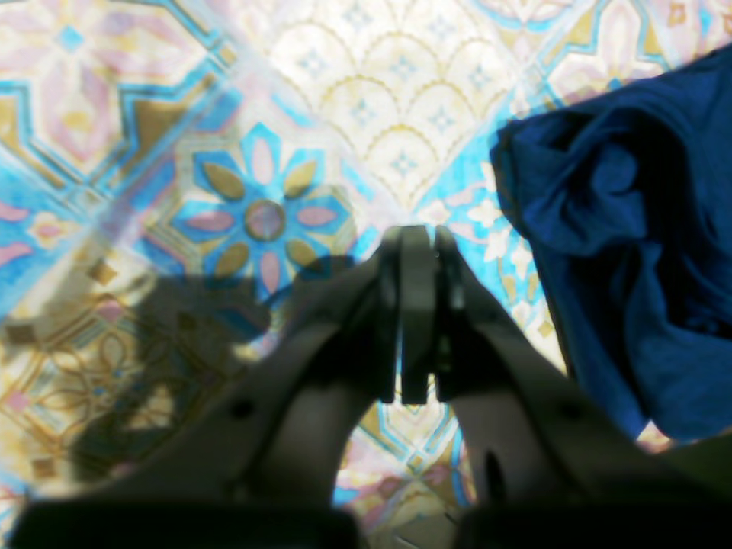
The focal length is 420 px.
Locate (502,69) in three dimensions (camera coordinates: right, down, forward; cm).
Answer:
(6.7, -10.0, 19.5)

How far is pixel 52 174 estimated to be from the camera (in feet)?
0.535

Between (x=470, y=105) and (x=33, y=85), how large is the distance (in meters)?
0.170

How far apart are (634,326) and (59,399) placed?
0.868 ft

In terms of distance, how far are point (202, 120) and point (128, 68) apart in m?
0.029

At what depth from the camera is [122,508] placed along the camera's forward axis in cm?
4.3

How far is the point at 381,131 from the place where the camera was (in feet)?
0.610

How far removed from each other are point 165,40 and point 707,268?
0.936 ft

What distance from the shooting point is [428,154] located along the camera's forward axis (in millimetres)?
191

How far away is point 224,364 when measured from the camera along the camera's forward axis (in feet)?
0.593

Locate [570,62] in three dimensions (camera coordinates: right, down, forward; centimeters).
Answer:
(10.5, -10.9, 20.2)

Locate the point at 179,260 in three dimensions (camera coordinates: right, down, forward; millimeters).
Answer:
(-72, -5, 174)

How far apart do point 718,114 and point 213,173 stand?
0.272m

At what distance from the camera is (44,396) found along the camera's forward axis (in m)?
0.170

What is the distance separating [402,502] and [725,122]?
28.0 centimetres

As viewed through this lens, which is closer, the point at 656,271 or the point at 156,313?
the point at 156,313

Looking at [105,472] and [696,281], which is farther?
[696,281]

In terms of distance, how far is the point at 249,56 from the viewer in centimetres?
17.3

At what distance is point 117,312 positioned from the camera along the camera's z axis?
171 millimetres

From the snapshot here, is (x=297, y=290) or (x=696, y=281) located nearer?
(x=297, y=290)

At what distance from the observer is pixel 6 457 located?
0.170 m
